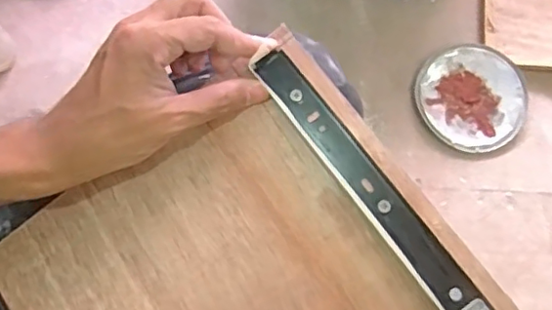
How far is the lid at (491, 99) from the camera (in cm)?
85.4
